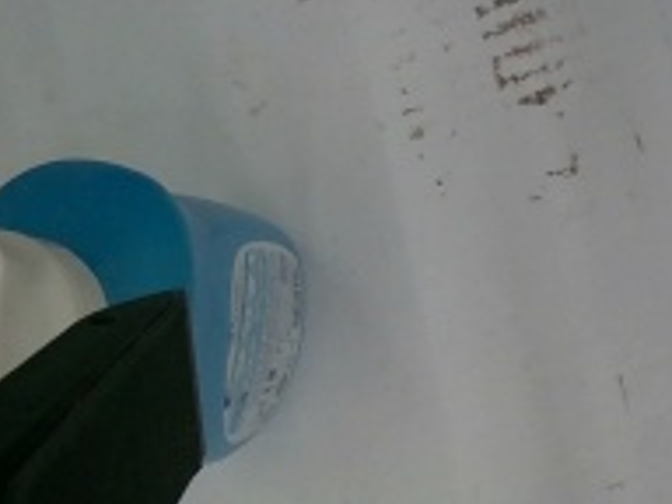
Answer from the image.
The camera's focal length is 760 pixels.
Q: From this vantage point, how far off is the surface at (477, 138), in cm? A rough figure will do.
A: about 32 centimeters
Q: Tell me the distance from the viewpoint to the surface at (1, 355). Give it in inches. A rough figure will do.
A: about 5 inches
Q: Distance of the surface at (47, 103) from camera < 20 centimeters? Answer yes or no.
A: no
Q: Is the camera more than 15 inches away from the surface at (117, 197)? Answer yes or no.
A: no
